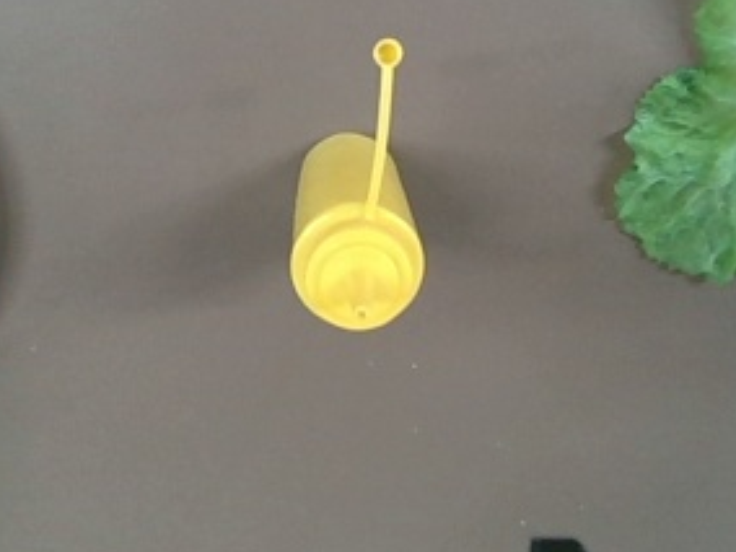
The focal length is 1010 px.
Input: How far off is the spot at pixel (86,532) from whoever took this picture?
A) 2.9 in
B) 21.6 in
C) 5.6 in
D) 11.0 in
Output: B
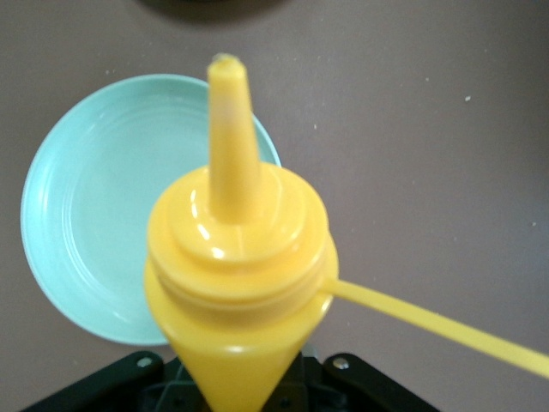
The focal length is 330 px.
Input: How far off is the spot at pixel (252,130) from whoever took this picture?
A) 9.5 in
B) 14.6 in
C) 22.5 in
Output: A
